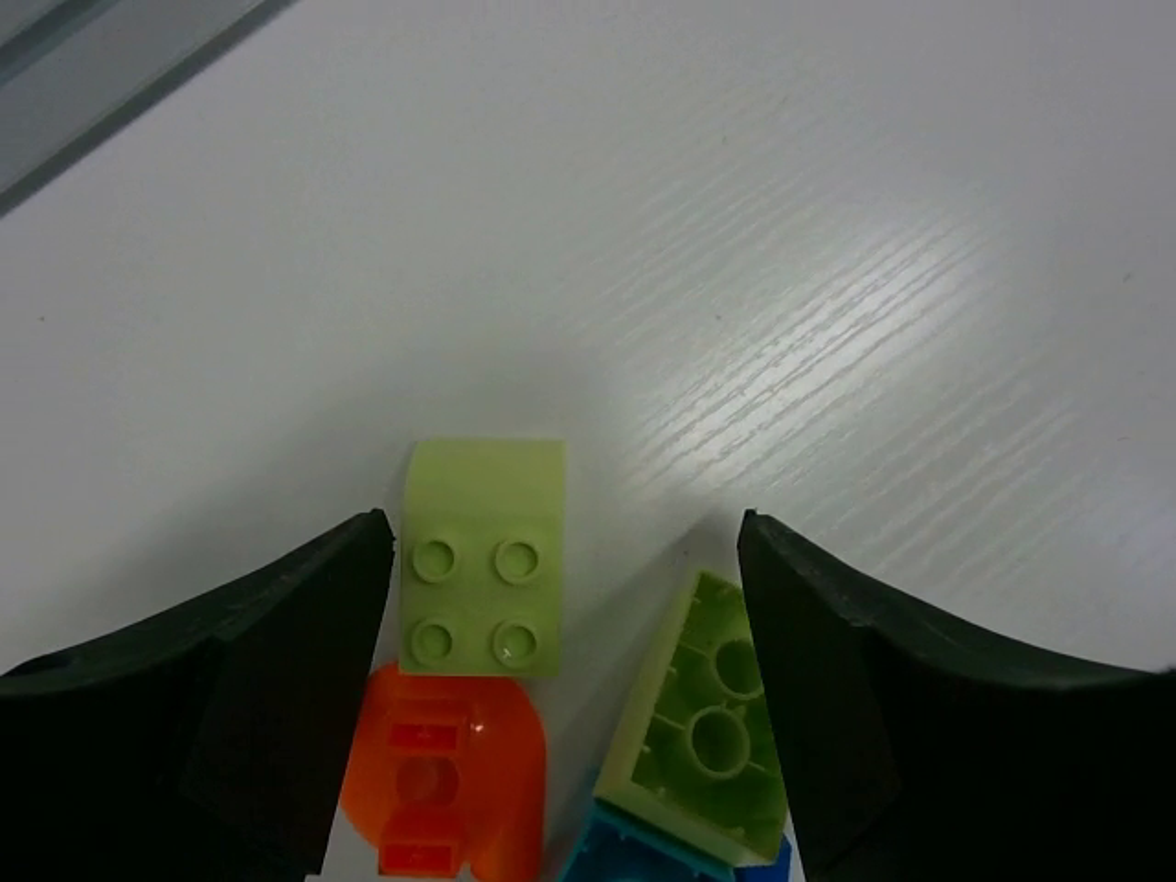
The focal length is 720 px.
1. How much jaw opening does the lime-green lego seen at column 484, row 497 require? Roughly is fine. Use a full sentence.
To grasp the lime-green lego seen at column 484, row 497, the gripper must open about 1 inch.
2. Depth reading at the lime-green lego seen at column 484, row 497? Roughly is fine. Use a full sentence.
The lime-green lego seen at column 484, row 497 sits 6 inches from the camera.
